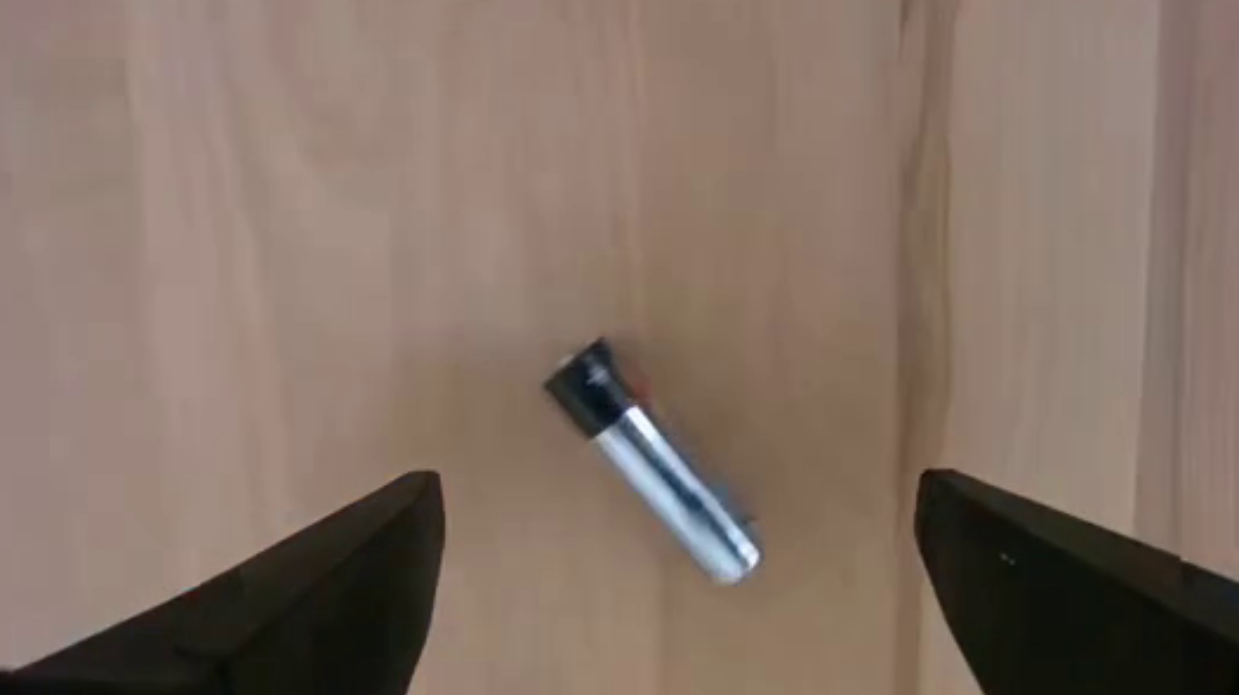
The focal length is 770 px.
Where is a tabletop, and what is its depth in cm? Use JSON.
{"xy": [215, 227], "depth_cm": 14.0}
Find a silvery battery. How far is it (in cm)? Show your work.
Location: (653, 462)
Endpoints: (569, 358), (743, 578)
Apparent span = sqrt((743 - 569)**2 + (578 - 358)**2) = 280 px
Real span ~ 5.0 cm
Depth = focal length * real span / apparent span = 770 * 5.0 / 280 = 13.8 cm
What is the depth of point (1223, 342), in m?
0.15
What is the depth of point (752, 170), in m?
0.14
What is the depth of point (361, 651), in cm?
8.3
